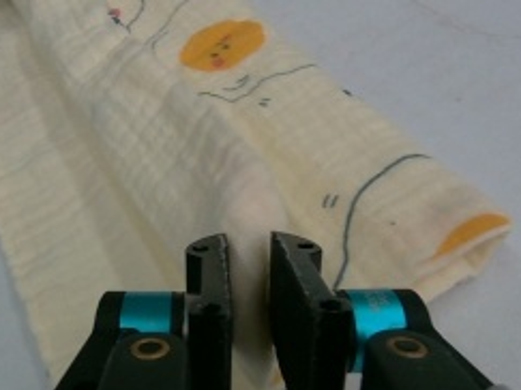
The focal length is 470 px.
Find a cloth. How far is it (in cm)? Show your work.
Position in the image: (166, 133)
Edge pixels: (44, 353), (289, 47)
Span in the image = √((289 − 44)² + (353 − 47)²) = 392 px
Physical span ≈ 14.5 cm
Depth = focal length × physical span / span in the image = 470 × 14.5 / 392 = 17.4 cm
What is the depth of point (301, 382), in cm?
7.9
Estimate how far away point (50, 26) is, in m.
0.224
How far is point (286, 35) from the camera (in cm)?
21.5
